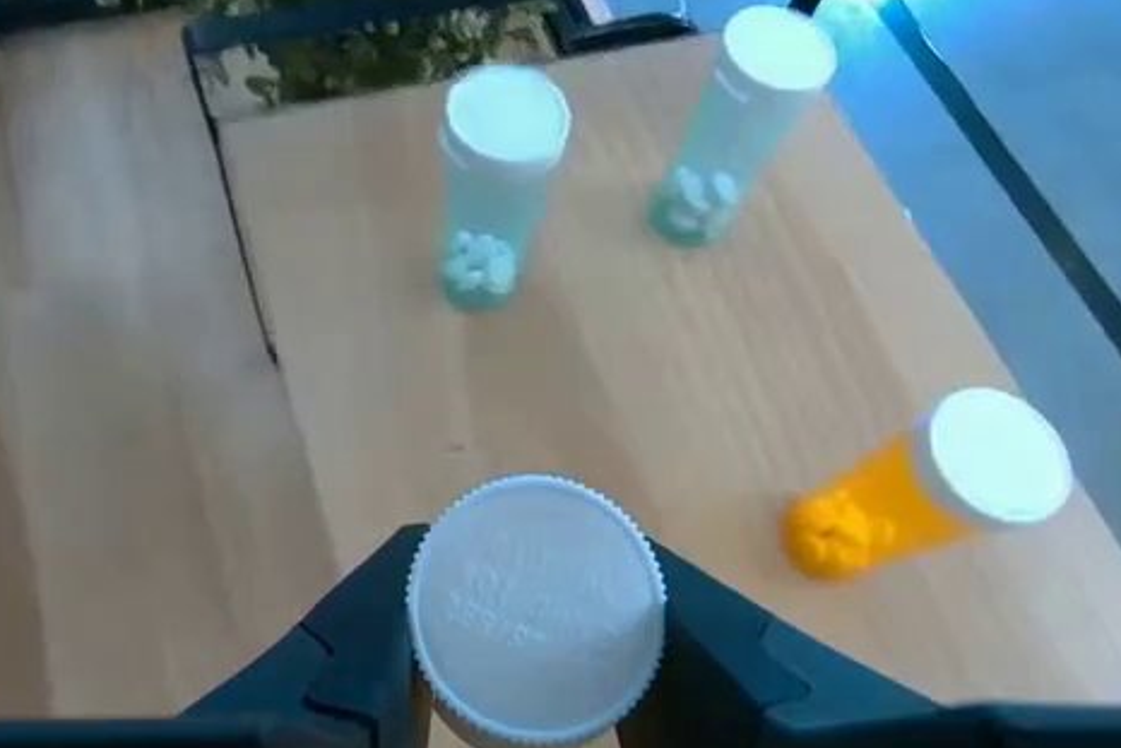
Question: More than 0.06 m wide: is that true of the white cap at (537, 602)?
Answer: No.

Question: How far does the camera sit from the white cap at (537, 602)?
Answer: 7.8 cm.

